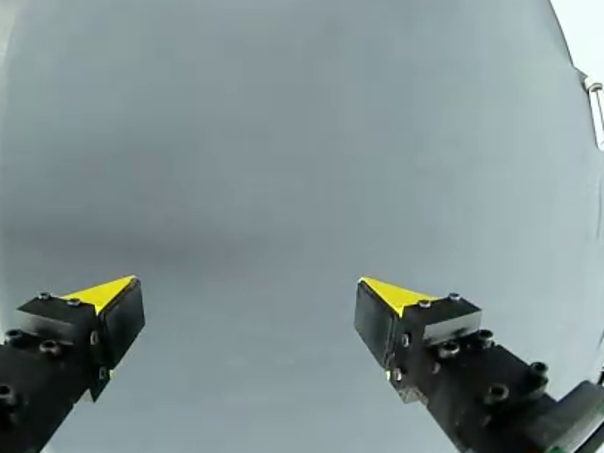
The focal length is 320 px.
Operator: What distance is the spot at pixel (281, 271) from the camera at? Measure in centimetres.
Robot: 25.0
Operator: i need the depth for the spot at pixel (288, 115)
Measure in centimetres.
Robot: 24.3
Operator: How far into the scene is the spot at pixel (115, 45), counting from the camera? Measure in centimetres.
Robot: 19.7
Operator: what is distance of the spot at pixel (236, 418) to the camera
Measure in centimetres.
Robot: 24.9
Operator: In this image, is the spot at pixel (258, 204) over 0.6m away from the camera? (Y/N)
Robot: N
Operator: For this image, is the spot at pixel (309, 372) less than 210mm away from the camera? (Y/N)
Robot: N
